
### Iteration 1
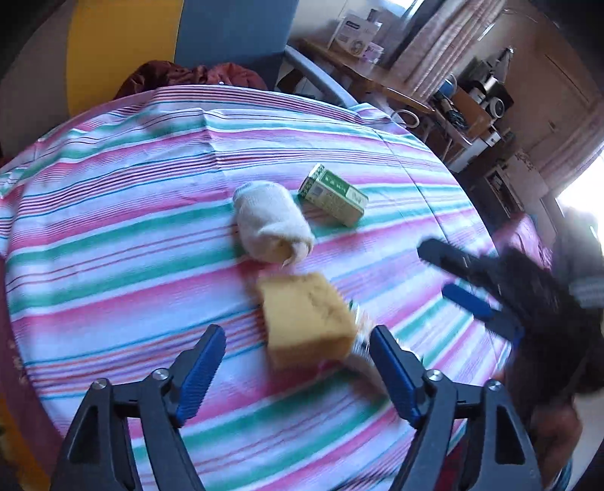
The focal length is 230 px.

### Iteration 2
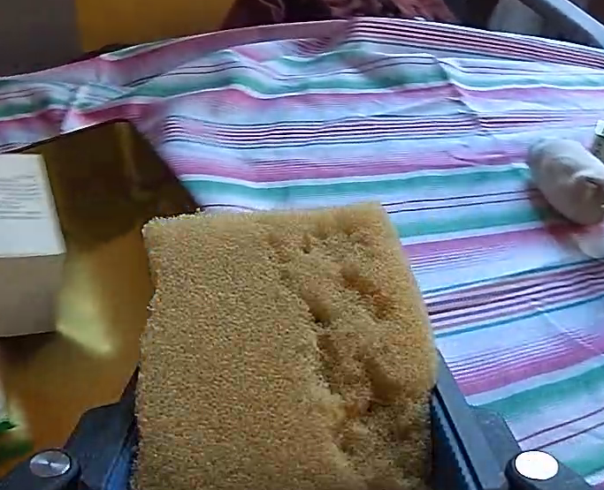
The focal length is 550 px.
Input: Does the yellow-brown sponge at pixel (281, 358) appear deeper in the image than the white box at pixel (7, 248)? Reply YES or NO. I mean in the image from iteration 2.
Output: NO
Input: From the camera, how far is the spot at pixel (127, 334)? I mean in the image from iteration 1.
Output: around 13.6 cm
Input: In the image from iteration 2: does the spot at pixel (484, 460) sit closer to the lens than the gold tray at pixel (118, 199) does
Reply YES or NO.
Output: YES
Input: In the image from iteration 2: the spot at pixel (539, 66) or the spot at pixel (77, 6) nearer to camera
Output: the spot at pixel (539, 66)
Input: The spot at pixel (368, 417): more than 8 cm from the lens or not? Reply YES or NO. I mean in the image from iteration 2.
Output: YES
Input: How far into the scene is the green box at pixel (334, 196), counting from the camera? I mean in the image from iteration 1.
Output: around 23.2 cm
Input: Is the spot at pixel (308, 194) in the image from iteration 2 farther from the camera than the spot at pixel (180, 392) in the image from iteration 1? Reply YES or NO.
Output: YES
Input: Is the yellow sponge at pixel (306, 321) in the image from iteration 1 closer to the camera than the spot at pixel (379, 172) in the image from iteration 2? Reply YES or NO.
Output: YES
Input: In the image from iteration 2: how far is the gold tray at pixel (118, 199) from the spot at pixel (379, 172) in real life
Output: around 18.2 cm
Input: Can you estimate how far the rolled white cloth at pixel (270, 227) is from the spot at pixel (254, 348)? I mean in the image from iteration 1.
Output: around 9.3 cm
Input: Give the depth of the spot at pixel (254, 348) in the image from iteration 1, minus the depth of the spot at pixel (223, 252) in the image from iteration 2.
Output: 5.9 cm
